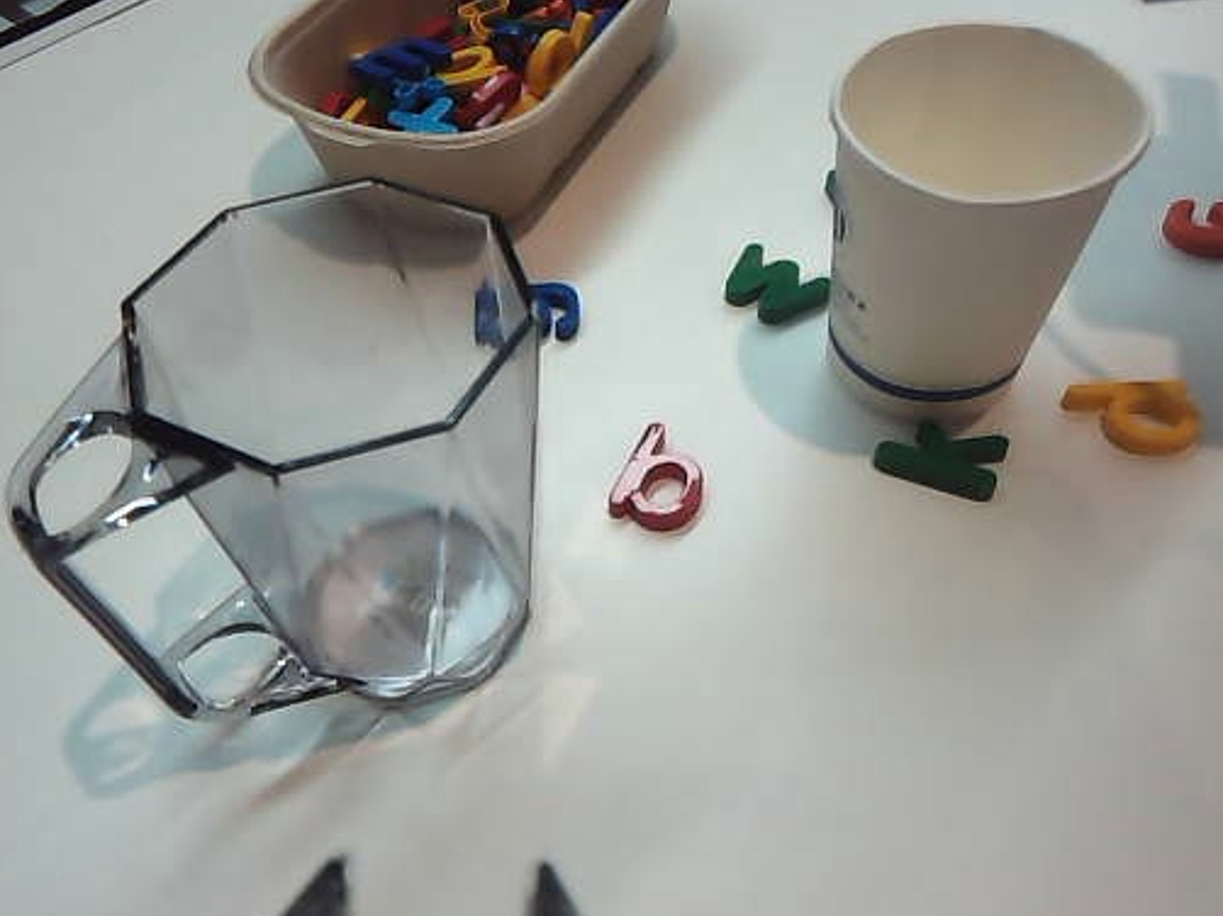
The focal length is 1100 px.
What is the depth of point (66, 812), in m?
0.259
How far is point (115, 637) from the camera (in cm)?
21.8
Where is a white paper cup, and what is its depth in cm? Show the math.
Location: (987, 135)
Edges: (838, 147), (1065, 276)
Span in the image = √((1065 − 838)² + (276 − 147)²) = 261 px
Real span ≈ 6.4 cm
Distance = focal length × real span / span in the image = 1100 × 6.4 / 261 = 27.0 cm
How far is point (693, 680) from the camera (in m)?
0.269
